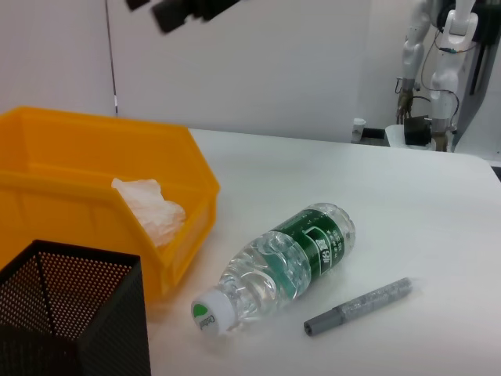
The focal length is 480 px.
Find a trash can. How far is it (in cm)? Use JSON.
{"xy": [93, 157], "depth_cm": 48.9}
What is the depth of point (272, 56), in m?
0.74
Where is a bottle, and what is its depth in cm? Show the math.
Location: (282, 262)
Endpoints: (252, 240), (292, 300)
Span in the image = √((292 − 252)² + (300 − 240)²) = 72 px
Real span ≈ 5.9 cm
Depth = focal length × real span ÷ span in the image = 480 × 5.9 ÷ 72 = 39.3 cm
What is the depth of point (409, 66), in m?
2.32
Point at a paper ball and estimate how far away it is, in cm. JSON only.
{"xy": [153, 207], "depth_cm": 44.8}
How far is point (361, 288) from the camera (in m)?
0.44
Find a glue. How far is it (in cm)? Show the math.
Location: (361, 306)
Endpoints: (355, 299), (362, 316)
Span in the image = √((362 − 355)² + (316 − 299)²) = 18 px
Real span ≈ 1.5 cm
Depth = focal length × real span ÷ span in the image = 480 × 1.5 ÷ 18 = 40.0 cm
